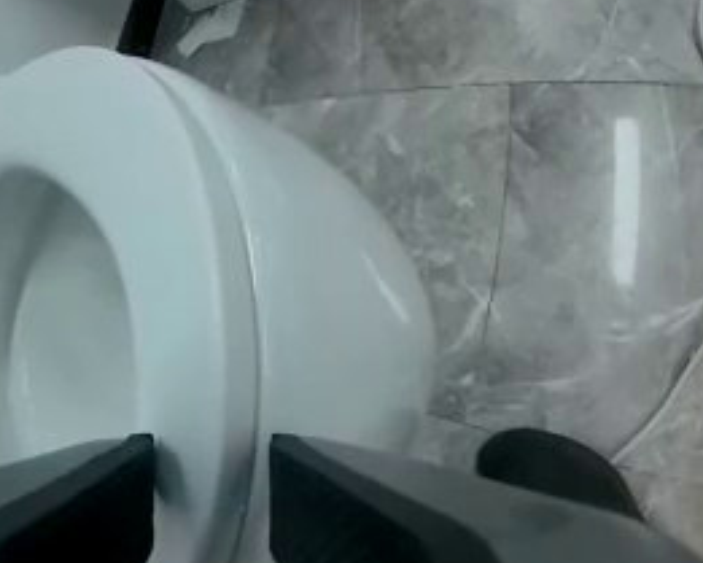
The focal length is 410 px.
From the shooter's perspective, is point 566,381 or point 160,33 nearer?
point 566,381

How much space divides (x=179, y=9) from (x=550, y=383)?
3.463ft

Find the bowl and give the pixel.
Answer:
(356, 284)

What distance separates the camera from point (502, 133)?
48.6 centimetres

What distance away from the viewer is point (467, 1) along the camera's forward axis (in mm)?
512

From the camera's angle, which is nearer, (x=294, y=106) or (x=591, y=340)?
(x=591, y=340)

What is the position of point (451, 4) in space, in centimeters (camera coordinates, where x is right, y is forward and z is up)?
(16.3, 52.2, 38.3)

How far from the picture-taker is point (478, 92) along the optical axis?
1.642ft

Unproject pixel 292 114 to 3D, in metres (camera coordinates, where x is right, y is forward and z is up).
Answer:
(-0.086, 0.622, 0.270)

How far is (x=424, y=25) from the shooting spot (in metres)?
0.537

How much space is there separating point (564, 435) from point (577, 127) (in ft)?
1.086

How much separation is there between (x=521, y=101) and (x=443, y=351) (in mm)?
312

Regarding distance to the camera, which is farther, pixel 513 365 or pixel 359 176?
pixel 359 176

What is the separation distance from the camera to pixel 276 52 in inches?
25.64

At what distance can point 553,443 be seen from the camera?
0.410 meters

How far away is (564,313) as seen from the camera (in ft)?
1.457

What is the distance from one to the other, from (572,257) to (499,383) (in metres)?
0.156

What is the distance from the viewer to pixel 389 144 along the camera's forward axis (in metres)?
0.546
